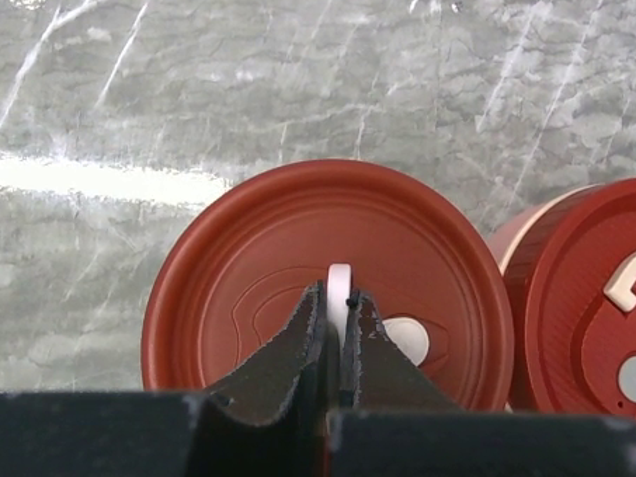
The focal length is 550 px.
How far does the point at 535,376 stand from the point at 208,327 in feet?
0.344

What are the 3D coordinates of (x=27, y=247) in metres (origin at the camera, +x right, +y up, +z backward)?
(-0.111, -0.003, -0.219)

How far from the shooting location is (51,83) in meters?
0.226

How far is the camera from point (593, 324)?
179mm

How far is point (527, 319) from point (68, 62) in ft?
0.661

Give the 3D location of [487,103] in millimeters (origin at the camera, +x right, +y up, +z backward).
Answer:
(80, 63, -251)

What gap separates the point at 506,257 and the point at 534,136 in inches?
3.25

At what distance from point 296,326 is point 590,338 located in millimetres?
117

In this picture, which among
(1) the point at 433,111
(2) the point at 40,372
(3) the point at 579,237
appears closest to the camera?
(3) the point at 579,237

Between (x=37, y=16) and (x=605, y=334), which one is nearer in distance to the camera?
(x=605, y=334)

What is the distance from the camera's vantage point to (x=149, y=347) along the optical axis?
16.0 centimetres

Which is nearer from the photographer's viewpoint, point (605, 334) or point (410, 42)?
point (605, 334)

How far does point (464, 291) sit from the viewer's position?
166mm

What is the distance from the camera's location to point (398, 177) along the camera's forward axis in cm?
16.6

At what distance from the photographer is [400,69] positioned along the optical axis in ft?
0.809

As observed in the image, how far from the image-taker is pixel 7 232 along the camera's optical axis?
0.219m

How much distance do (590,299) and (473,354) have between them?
0.053 meters

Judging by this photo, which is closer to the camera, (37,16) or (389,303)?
(389,303)

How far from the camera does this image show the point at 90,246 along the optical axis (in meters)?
0.222

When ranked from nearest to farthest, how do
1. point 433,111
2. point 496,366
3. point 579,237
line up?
point 496,366
point 579,237
point 433,111

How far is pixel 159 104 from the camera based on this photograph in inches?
9.09

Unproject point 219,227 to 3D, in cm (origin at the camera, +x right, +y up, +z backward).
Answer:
(-2.9, 0.3, -16.6)

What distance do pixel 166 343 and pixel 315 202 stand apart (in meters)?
0.060
